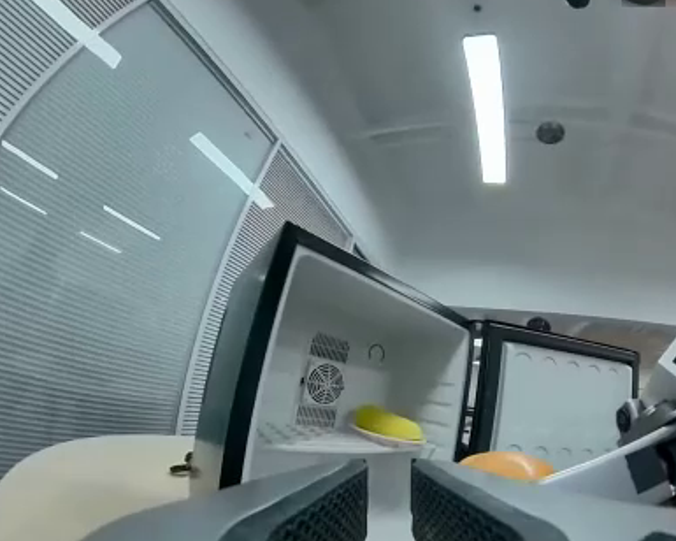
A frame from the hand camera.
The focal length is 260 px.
What's the distance to the fridge seen at 348,369 from the camera position? Answer: Estimated at 1.7 ft.
Which is the closer of the two, point 445,494 or point 531,320? Answer: point 445,494
Need depth of point 445,345 from the camera. Answer: Estimated at 1.6 ft.
Compared to point 338,104, how much farther from the lens is point 373,243? Answer: 1.6 ft.
